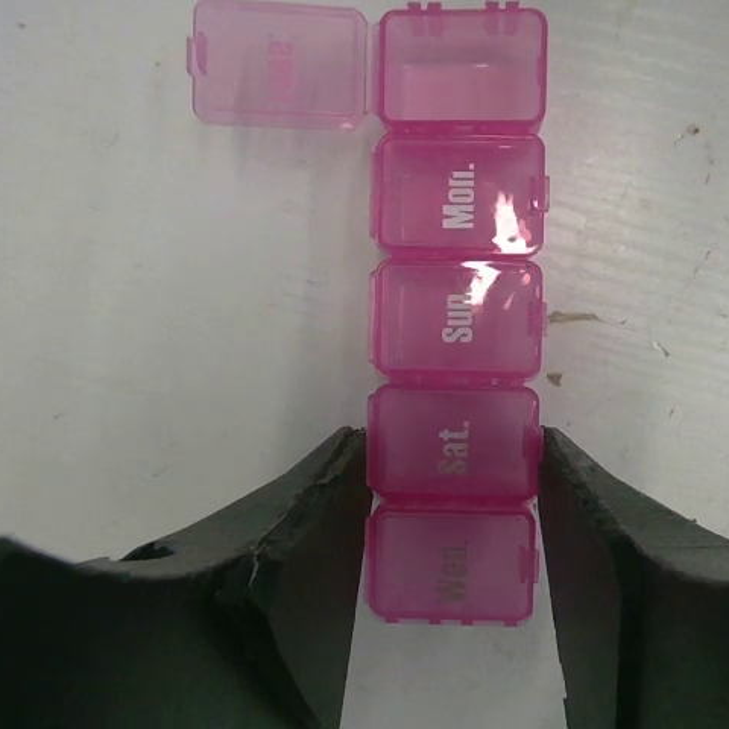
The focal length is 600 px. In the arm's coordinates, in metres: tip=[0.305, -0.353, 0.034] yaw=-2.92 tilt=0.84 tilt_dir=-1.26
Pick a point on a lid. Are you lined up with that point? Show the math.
Lid: at (272, 64)
Spot straight below the gripper: (453, 442)
Offset right in the image ≈ -0.041 m
Offset up in the image ≈ 0.088 m
Image right, in the arm's axes = (cos(yaw), sin(yaw)) = (cos(-2.92), sin(-2.92)) = (-0.976, -0.220)
Image up, in the arm's axes = (-sin(yaw), cos(yaw)) = (0.220, -0.976)
Move = offset right × image right + offset up × image up = -0.041 × (-0.976, -0.220) + 0.088 × (0.220, -0.976) = (0.059, -0.077) m
New position = tip + move = (0.305, -0.353) + (0.059, -0.077) = (0.364, -0.430) m
Length of the move = √(0.059² + (-0.077)²) = 0.097 m
Lined up (within 0.02 m)? 0.097 ≥ 0.02, so no
